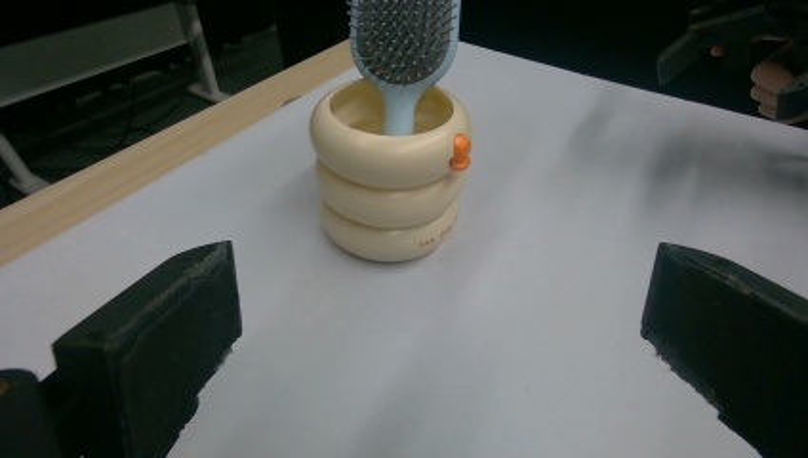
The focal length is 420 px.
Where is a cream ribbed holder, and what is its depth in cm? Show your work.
Pixel: (391, 178)
Edges: (317, 170), (464, 170)
Size in the image = 464 - 317 = 147 px
Actual size ~ 9.2 cm
Depth = focal length * actual size / size in the image = 420 * 9.2 / 147 = 26.3 cm
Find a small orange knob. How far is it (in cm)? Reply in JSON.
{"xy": [462, 159], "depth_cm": 24.7}
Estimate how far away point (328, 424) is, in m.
0.216
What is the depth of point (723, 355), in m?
0.072
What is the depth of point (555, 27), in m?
0.587
